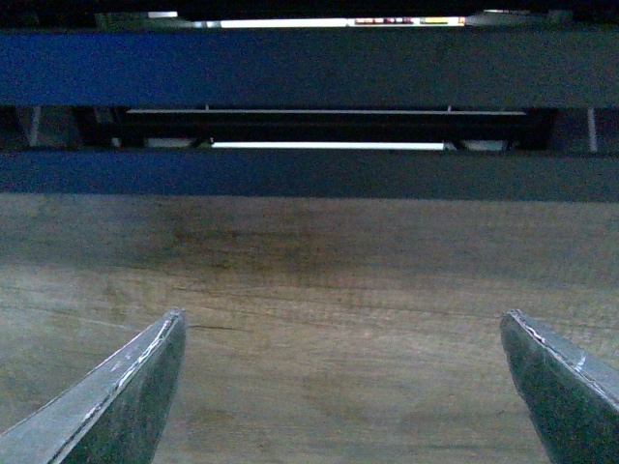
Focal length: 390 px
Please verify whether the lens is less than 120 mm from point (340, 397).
no
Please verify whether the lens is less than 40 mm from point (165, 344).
no
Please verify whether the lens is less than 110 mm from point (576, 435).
yes
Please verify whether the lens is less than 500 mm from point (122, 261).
yes
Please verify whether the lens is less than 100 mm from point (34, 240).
no
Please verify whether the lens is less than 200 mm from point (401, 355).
no
